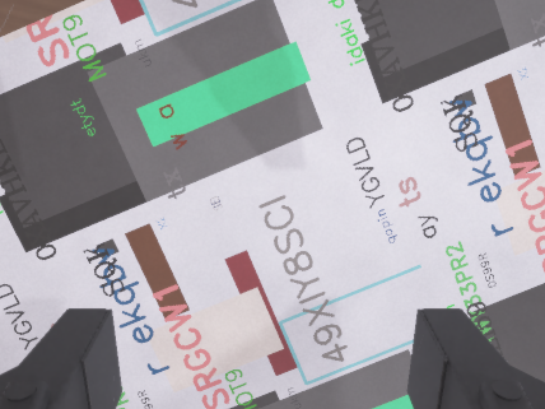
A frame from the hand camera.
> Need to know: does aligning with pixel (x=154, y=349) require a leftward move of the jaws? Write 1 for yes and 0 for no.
1
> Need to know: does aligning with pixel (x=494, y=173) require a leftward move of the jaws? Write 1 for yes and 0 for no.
0
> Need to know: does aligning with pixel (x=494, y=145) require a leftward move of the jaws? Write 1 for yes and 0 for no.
0
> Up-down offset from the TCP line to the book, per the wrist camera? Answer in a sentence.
To line the gripper up with the book in its own frame, it must move 22 millimeters up.
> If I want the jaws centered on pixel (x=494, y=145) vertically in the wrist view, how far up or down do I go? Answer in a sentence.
On the wrist cam picture, pixel (x=494, y=145) is away from where the fingers aim, vertically, by 36 millimeters up.
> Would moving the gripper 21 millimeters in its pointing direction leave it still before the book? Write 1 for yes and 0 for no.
1
